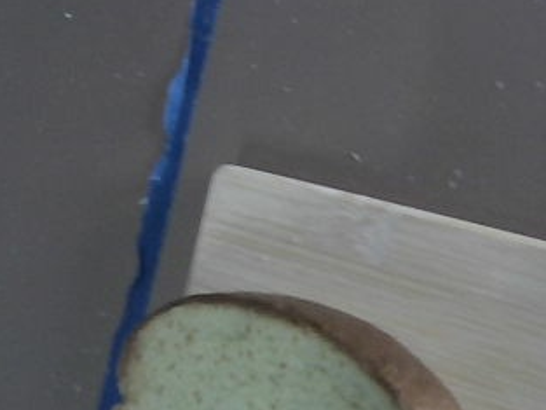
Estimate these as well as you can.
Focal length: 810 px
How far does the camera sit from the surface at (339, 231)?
22.2cm

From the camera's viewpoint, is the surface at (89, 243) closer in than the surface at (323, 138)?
No

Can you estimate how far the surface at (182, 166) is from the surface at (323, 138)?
5.1cm

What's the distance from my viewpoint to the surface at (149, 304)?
27.1cm

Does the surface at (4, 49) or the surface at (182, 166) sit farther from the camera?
The surface at (4, 49)

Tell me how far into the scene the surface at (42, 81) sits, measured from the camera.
30.0cm

